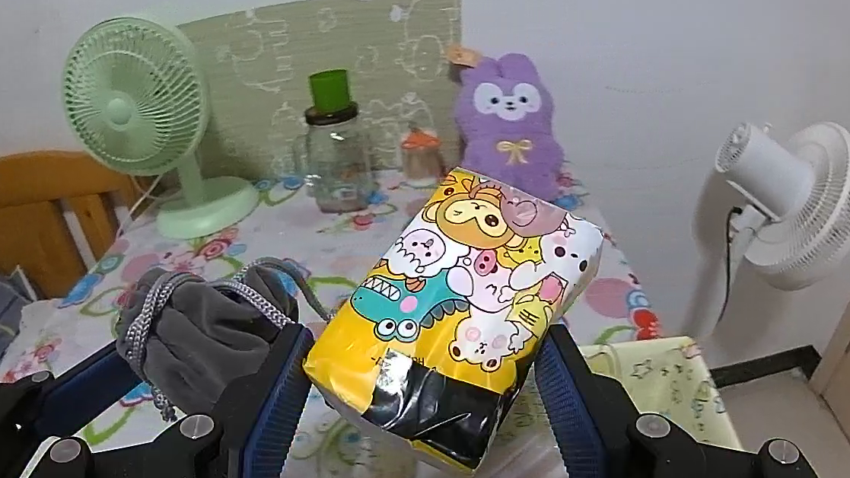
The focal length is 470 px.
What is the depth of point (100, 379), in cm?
11.8
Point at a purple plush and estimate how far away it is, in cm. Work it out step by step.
Location: (505, 110)
Edge pixels: (463, 136), (551, 124)
Size in the image = sqrt((551 - 463)^2 + (136 - 124)^2) = 89 px
Real size ≈ 12.1 cm
Distance from the camera = focal length * real size / size in the image = 470 * 12.1 / 89 = 63.9 cm
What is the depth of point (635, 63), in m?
0.658
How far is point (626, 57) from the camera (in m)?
0.654
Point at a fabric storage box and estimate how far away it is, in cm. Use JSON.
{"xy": [666, 378], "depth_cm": 25.7}
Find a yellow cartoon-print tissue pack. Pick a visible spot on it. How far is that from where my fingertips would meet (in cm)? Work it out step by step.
Where the fingertips would meet: at (428, 344), depth ≈ 12.9 cm
Yellow cartoon-print tissue pack: at (429, 351), depth ≈ 10.4 cm
Forward = object depth - fingertip depth = 10.4 - 12.9 = -2.5 cm
Right of the fingertips ≈ 0.0 cm
Down from the fingertips ≈ -0.6 cm
Total distance = sqrt(forward^2 + right^2 + down^2) = sqrt((-2.5)^2 + 0.0^2 + (-0.6)^2) = 2.6 cm
